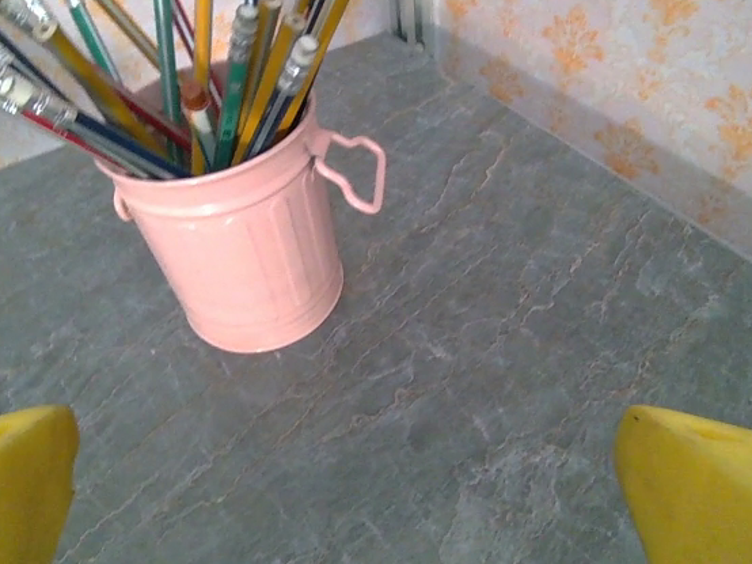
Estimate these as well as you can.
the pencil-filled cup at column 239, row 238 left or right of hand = Left
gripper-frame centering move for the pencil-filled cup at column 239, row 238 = Left 4.4 cm / down 2.5 cm
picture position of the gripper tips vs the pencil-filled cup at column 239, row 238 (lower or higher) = Lower
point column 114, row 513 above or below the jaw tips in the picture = Below
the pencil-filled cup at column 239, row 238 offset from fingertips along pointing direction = 12.7 cm
